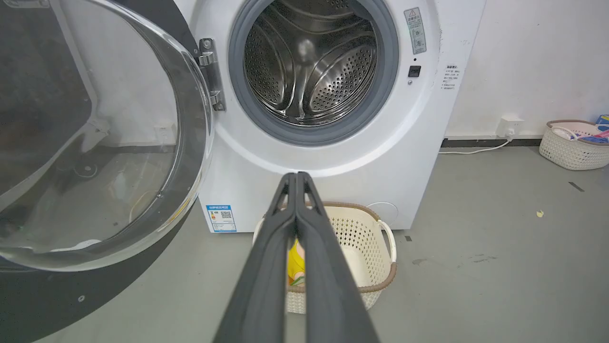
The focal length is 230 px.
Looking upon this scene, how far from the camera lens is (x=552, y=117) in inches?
42.28

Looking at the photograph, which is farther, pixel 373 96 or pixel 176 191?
pixel 373 96

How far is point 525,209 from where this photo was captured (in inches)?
31.31

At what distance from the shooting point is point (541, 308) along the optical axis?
20.51 inches

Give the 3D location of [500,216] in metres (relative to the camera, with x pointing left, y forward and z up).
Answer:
(-0.682, 0.774, -0.176)

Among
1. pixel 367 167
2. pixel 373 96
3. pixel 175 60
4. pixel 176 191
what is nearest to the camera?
pixel 175 60

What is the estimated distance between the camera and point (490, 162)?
1.043 metres

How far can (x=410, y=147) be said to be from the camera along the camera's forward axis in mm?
543

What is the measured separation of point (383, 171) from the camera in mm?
580

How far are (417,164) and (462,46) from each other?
262 mm

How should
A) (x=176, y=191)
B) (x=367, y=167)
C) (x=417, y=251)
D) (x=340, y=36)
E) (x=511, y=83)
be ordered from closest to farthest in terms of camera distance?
(x=176, y=191)
(x=367, y=167)
(x=417, y=251)
(x=340, y=36)
(x=511, y=83)

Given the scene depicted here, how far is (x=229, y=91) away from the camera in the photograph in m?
0.493

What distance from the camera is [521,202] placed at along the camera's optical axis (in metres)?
0.823

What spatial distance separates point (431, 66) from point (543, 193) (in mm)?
844

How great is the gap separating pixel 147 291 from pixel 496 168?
1.365 m

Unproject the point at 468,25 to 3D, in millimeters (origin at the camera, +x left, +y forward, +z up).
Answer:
(-302, 406, 253)

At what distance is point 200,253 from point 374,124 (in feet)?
1.977

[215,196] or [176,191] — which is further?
[215,196]

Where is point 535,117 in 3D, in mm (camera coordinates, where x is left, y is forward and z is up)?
(-1135, 1077, 232)

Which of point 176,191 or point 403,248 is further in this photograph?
point 403,248

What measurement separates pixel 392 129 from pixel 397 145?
0.037m

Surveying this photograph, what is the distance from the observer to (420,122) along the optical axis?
50.8cm

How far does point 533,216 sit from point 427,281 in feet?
1.684
